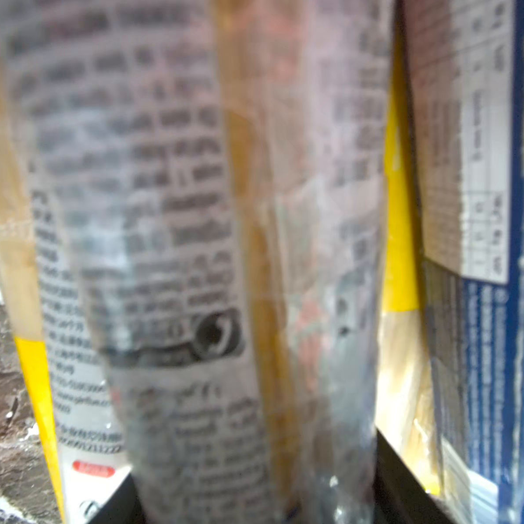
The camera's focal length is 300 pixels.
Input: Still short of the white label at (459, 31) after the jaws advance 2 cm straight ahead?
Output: no
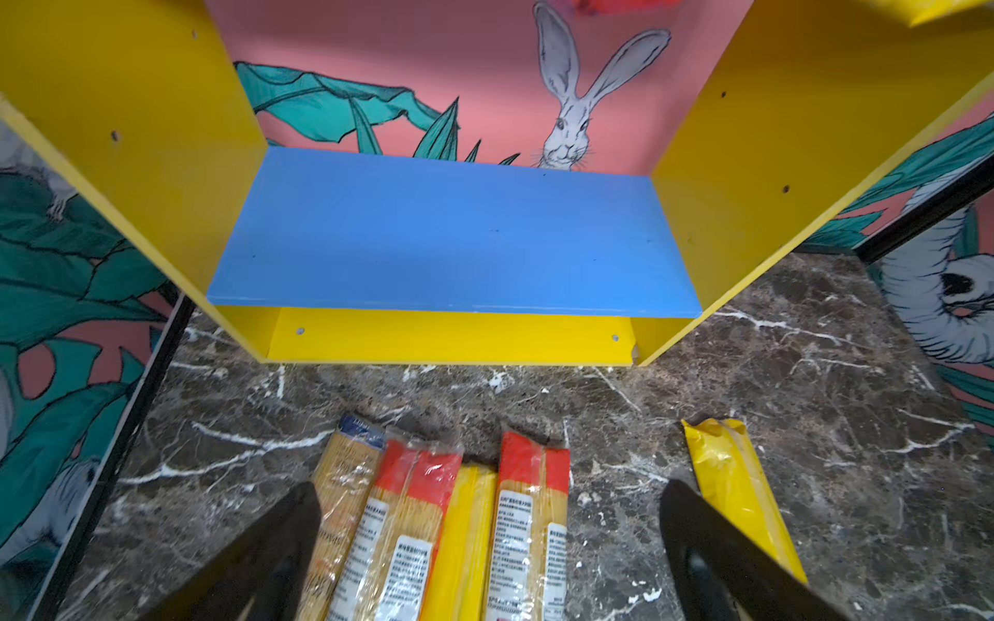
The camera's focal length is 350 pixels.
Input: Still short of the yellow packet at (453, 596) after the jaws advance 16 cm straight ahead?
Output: no
